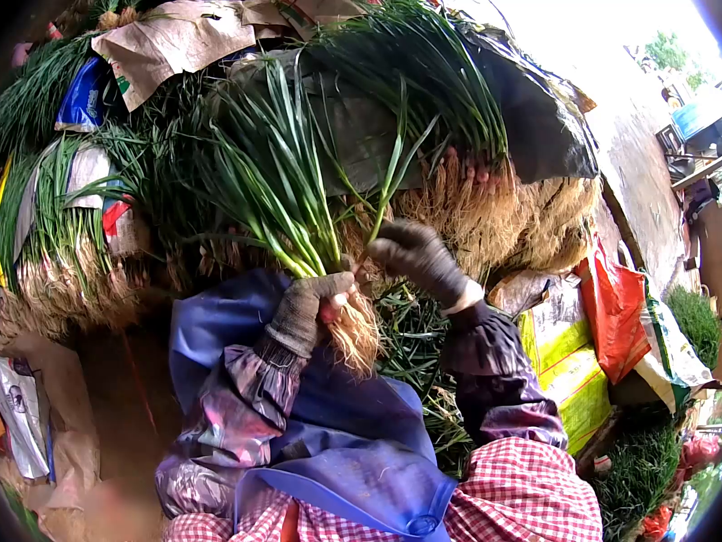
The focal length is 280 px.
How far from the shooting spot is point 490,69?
357 millimetres

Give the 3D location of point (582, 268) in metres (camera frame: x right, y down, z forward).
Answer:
(1.005, -0.011, 0.963)

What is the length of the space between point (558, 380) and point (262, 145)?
122.4 cm

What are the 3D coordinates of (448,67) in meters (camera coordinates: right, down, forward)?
(0.146, -0.337, 0.350)

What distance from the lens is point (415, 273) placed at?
0.313m

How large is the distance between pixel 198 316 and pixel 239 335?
0.062m

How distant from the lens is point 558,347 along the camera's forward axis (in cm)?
89.1

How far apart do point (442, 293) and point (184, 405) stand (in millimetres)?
379

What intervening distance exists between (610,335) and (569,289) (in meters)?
0.376

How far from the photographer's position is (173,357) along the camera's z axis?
28.8cm

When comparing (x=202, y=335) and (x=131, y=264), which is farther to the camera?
(x=131, y=264)

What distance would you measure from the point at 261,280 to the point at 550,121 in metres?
0.531

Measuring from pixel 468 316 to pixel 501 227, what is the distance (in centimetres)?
25.1

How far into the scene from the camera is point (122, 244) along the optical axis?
46.1 centimetres

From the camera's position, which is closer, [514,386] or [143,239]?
[514,386]

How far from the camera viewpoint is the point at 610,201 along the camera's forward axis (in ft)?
3.953

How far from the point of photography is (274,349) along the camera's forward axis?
11.22 inches

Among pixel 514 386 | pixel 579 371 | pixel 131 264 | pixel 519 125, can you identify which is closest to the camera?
pixel 514 386

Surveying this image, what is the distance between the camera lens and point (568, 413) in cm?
75.0

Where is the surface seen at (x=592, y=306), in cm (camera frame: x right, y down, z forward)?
(104.6, 16.1, 92.3)

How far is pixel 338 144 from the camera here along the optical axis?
0.406 meters

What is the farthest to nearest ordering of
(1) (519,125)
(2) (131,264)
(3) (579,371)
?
(3) (579,371) → (2) (131,264) → (1) (519,125)
